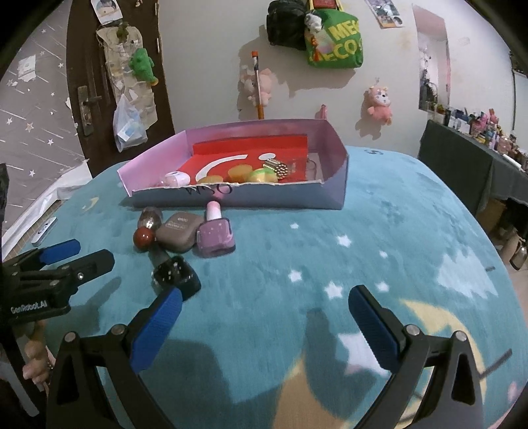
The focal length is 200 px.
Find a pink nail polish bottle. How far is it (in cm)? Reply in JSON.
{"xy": [215, 240], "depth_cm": 18.1}
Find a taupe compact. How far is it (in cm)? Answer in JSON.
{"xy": [177, 234], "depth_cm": 19.1}
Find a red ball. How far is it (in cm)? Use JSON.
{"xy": [144, 237], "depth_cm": 19.1}
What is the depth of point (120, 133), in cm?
72.5
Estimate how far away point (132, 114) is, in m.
0.74
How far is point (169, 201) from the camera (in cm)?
25.1
